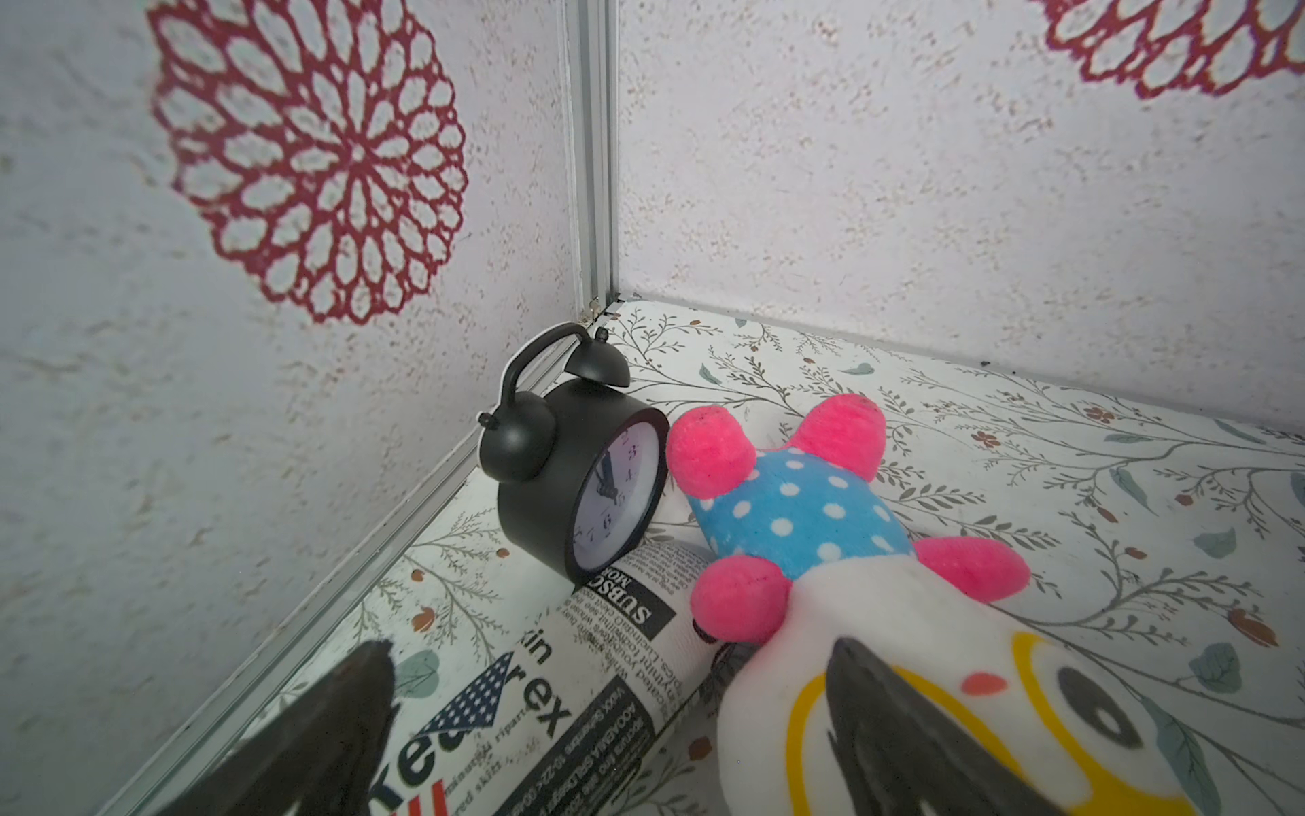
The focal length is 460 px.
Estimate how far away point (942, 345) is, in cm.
40.2
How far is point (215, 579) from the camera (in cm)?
23.5
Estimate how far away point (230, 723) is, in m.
0.195
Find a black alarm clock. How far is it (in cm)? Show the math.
Location: (573, 446)
Edges: (497, 502), (641, 402)
Apparent span = sqrt((641 - 497)^2 + (502 - 402)^2) = 175 px
Real span: about 7.7 cm
Distance from the camera = focal length * real span / apparent span = 460 * 7.7 / 175 = 20.2 cm
